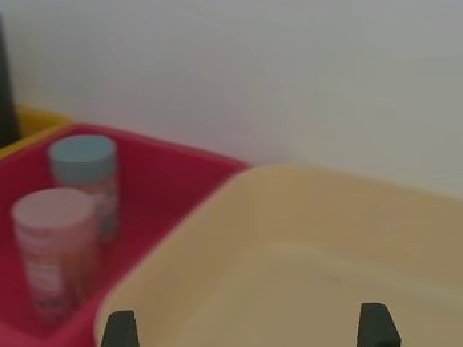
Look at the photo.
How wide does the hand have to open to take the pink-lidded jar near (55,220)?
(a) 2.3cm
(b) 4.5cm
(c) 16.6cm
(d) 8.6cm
(b) 4.5cm
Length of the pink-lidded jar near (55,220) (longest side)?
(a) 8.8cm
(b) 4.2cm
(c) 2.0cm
(a) 8.8cm
